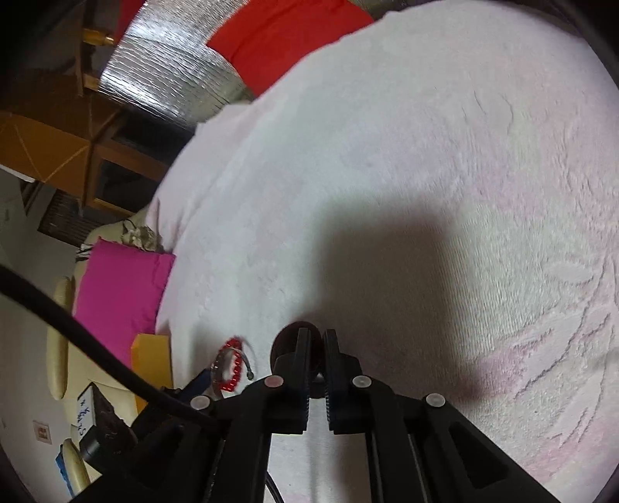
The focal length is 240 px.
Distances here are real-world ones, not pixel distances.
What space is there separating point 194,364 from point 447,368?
32.5cm

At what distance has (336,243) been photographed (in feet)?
0.580

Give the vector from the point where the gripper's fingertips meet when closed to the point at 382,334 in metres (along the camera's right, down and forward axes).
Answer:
(0.040, 0.001, 0.005)

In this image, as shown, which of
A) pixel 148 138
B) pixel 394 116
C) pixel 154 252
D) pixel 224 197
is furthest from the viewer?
pixel 148 138

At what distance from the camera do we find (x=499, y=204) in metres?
0.102

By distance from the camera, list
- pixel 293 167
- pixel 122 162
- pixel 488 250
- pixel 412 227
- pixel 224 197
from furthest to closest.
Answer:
pixel 122 162 → pixel 224 197 → pixel 293 167 → pixel 412 227 → pixel 488 250

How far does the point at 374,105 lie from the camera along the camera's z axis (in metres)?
0.188

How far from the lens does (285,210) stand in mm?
231

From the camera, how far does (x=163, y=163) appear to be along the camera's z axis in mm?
733

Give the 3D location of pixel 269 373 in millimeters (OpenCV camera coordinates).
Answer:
(-38, 88, 191)

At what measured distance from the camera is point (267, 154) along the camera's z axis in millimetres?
301

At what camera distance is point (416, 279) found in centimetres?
12.9

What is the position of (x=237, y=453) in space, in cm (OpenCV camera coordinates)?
(-2.0, 4.8, 4.7)

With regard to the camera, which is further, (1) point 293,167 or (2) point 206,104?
(2) point 206,104

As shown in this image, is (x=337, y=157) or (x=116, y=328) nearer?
(x=337, y=157)

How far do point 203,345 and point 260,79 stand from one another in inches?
25.68

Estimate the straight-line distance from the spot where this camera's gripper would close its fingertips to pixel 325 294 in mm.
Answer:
47

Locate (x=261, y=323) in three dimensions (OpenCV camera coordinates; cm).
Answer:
(-4.8, 4.8, 21.5)

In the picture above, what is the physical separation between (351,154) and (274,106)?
0.295 metres

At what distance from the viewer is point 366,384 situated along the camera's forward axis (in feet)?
0.258

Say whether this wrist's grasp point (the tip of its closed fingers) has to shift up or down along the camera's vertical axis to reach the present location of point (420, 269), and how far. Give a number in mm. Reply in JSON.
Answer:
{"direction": "up", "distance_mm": 38}

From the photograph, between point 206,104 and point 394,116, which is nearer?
point 394,116

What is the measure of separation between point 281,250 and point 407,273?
123 mm

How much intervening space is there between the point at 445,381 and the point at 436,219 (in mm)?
93

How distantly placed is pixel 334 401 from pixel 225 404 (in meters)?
0.039

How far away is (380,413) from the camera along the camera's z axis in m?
0.063

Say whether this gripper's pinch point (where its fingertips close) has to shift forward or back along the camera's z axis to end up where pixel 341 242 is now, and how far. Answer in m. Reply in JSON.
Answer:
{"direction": "forward", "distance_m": 0.044}
